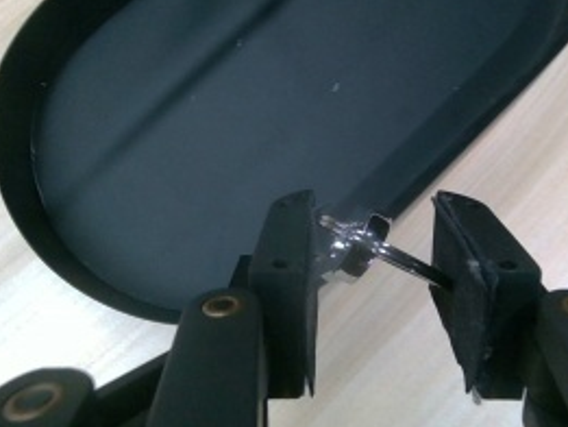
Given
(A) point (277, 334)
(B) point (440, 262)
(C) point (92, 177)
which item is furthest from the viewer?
(C) point (92, 177)

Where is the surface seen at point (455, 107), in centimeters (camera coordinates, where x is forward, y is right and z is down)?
(22.2, 8.4, -5.1)

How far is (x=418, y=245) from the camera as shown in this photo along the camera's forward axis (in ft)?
0.706

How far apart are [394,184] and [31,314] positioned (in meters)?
0.164

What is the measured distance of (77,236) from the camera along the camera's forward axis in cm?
20.7

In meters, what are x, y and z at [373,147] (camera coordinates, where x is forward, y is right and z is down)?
(0.217, 0.042, -0.031)

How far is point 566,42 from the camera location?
0.716 feet

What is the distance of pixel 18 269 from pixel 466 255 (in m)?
0.187

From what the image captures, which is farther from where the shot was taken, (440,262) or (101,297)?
(101,297)

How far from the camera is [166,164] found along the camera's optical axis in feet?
0.692

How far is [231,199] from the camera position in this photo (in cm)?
21.1

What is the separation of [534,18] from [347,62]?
4.08 inches

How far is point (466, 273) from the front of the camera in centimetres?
8.1

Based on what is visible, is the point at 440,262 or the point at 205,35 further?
the point at 205,35

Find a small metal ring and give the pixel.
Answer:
(371, 247)

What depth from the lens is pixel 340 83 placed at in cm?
21.9

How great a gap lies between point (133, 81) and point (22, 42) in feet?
0.139

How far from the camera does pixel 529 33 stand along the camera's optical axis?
0.228m

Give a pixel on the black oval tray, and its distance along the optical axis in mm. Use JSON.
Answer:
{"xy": [196, 103], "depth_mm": 214}
